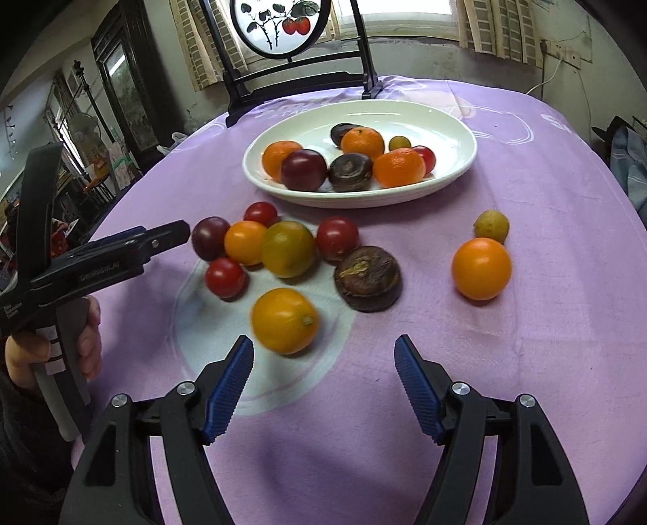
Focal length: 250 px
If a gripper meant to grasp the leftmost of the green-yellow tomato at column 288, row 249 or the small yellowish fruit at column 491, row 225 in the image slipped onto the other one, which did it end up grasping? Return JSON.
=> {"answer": "the small yellowish fruit"}
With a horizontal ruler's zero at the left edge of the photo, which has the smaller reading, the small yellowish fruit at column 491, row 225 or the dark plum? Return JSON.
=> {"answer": "the dark plum"}
